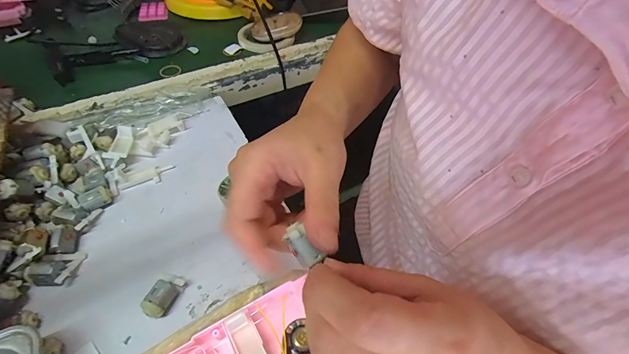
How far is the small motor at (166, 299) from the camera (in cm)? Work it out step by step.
Edges: (177, 276), (147, 316)
Actual size ~ 4.2 cm
Size in the image = sqrt((177 - 147)**2 + (316 - 276)**2) = 50 px
Focal length ~ 320 px
Depth = focal length * actual size / size in the image = 320 * 4.2 / 50 = 26.9 cm
